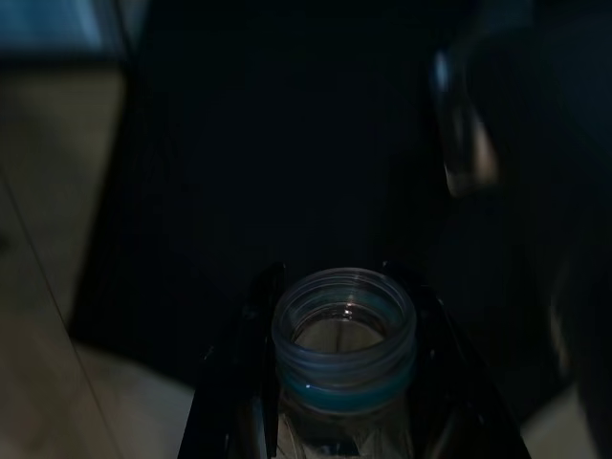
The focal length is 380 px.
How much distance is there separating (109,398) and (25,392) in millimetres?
202

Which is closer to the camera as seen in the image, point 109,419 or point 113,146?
point 113,146

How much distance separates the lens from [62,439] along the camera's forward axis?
3.032 feet

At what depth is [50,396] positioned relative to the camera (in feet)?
2.853

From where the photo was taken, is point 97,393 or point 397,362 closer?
point 397,362

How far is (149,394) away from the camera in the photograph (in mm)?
845

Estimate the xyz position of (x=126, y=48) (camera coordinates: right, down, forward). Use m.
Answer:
(-0.250, -0.251, 0.521)

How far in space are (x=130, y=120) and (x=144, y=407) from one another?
655mm

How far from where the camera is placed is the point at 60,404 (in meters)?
0.879

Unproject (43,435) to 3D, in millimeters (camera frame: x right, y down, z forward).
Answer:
(-649, 505, 925)

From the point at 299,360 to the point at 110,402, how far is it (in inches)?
38.67

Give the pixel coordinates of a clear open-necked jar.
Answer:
(345,345)

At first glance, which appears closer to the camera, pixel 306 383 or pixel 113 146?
pixel 306 383

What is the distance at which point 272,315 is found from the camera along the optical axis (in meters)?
0.079

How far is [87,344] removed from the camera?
2.603 ft

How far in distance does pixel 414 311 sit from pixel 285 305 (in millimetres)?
29

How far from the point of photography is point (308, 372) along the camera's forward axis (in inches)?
2.79

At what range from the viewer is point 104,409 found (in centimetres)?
87.7
